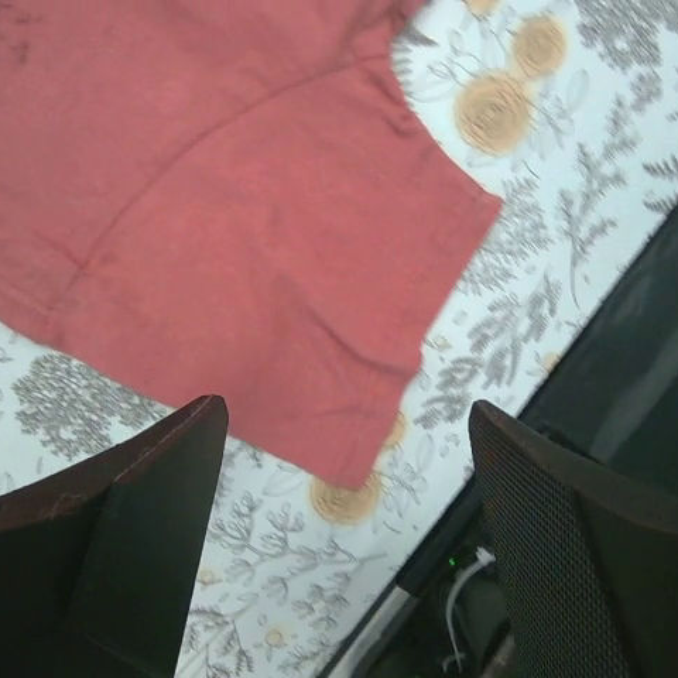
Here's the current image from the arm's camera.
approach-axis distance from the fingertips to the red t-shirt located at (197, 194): 15 centimetres
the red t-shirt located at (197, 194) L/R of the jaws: left
